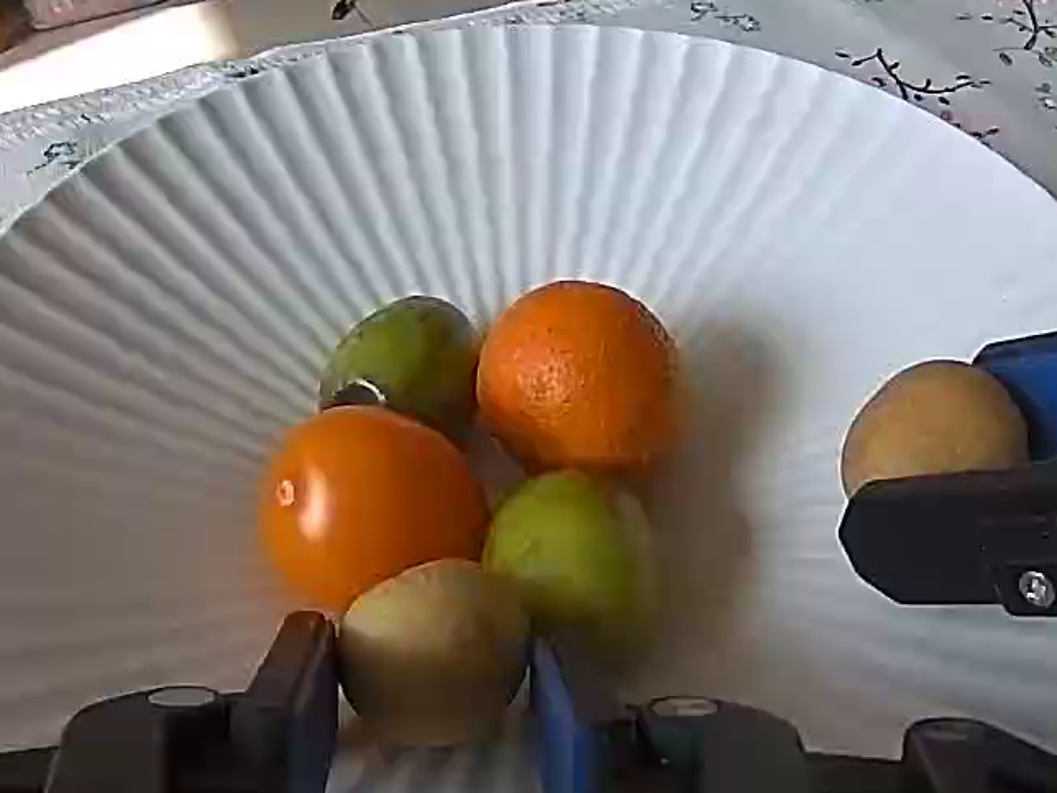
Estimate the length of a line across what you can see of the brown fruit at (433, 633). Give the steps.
Real size: about 2.3 cm
Edge pixels: (429, 564), (442, 746)
Size in pixels = sqrt((442 - 429)^2 + (746 - 564)^2) = 182 px
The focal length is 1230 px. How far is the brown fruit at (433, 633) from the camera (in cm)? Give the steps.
Depth = focal length * real size / size in pixels = 1230 * 2.3 / 182 = 15.5 cm
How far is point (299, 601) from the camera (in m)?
0.191
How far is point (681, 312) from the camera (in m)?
0.233
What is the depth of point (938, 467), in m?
0.157
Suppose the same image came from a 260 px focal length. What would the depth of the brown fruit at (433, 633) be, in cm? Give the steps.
Depth = focal length * real size / size in pixels = 260 * 2.3 / 182 = 3.3 cm
